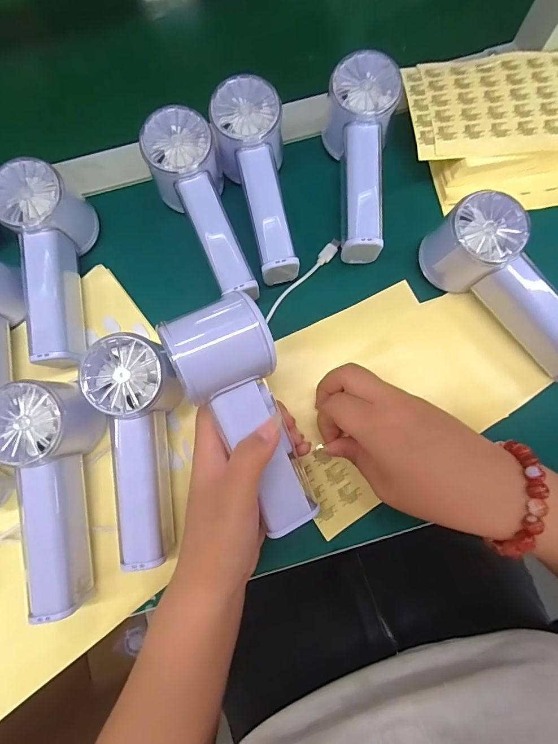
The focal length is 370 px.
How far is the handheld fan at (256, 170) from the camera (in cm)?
30.3
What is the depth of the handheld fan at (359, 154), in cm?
29.7
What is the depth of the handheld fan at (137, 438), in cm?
24.9
